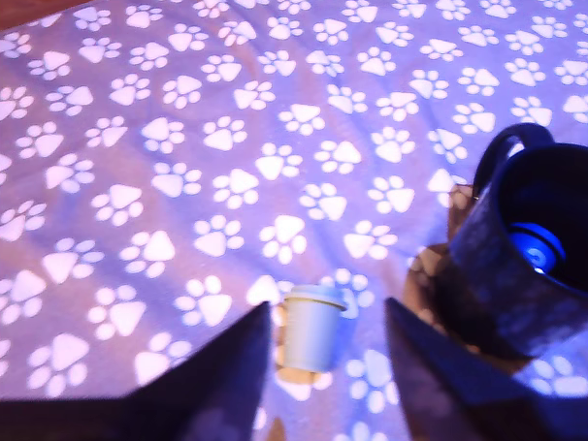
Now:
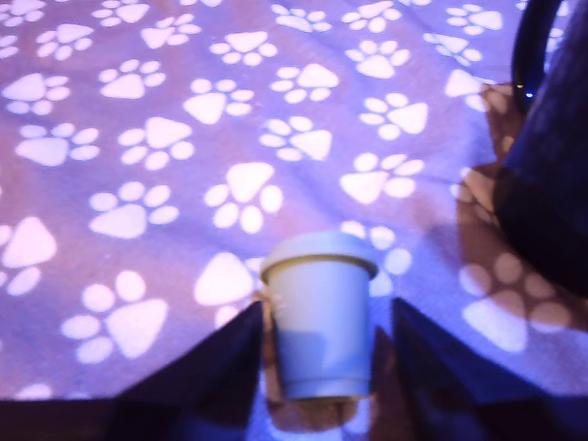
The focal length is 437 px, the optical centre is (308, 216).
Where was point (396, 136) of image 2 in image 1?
[388, 211]
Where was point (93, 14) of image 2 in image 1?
[202, 68]
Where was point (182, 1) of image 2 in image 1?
[265, 69]
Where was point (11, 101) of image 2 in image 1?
[147, 139]
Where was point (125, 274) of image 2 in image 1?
[211, 277]
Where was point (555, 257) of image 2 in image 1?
[452, 318]
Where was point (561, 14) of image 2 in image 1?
[543, 124]
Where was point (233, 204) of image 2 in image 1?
[276, 242]
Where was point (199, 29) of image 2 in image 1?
[274, 97]
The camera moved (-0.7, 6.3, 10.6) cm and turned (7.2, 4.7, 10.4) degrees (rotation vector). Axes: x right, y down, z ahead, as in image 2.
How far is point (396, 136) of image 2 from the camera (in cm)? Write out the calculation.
Match in image 1: (388, 211)
Lens distortion: small
With the camera's turn undone = (388, 211) rotated by (-7.2, -4.7, -10.4) degrees = (355, 255)
Parallax in y = 255 - 136 = 119 px
Pixels from centre = 255 - 216 = 39 px
Depth = (focal length * move down - pixels from centre * move ahead) / parallax = (437 * 6.3 - 39 * 10.6) / 119 = (2753.1 - 413.4) / 119 = 2339.7 / 119 = 19.7 cm
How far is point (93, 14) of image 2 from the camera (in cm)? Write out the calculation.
Match in image 1: (202, 68)
Lens distortion: small
With the camera's turn undone = (202, 68) rotated by (-7.2, -4.7, -10.4) degrees = (147, 148)
Parallax in y = 148 - 14 = 134 px
Pixels from centre = 148 - 216 = -68 px
Depth = (focal length * move down - pixels from centre * move ahead) / parallax = (437 * 6.3 - (-68) * 10.6) / 134 = (2753.1 - (-720.8)) / 134 = 3473.9 / 134 = 25.9 cm
